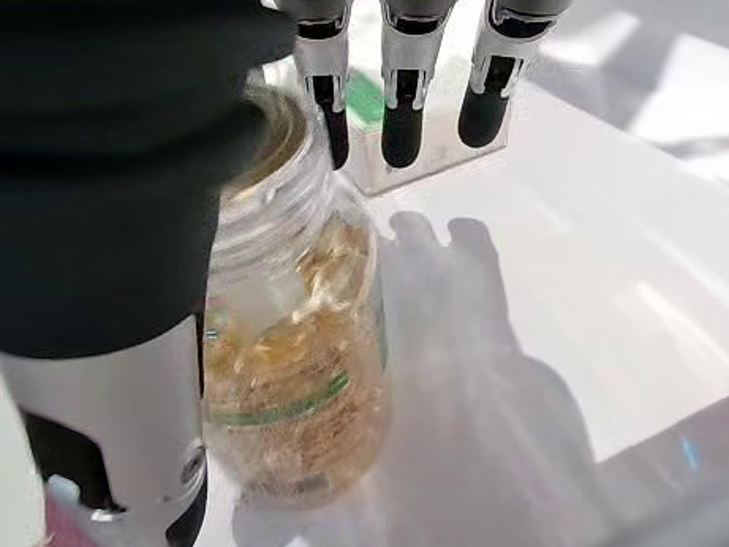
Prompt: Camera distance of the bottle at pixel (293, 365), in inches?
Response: Approx. 4.5 in

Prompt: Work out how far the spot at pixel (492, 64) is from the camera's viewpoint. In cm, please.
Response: Approx. 12.6 cm

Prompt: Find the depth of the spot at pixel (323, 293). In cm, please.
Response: Approx. 11.4 cm

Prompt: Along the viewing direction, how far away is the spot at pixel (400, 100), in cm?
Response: Approx. 14.3 cm

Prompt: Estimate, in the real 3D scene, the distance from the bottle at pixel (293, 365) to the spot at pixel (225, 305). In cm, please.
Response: Approx. 2.1 cm

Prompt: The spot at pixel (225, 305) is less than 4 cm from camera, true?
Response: No

